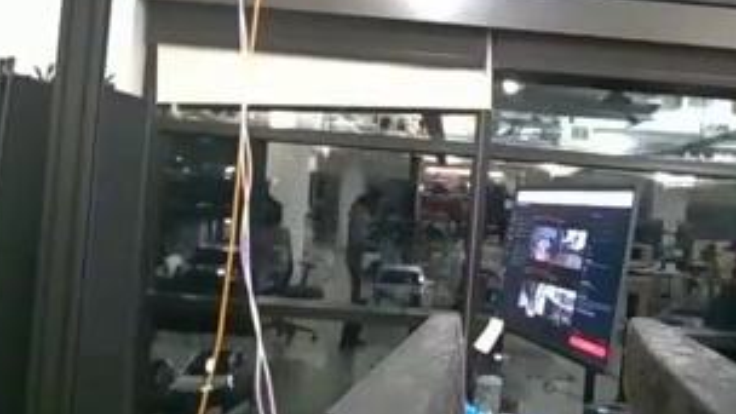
1. From the camera, how far is the spot at pixel (197, 32), in feet?
13
2. Quick one: depth of the spot at pixel (364, 260), in feet?
13
3. Checking: how far is the spot at pixel (95, 388) from my camera right now, in feet?
11
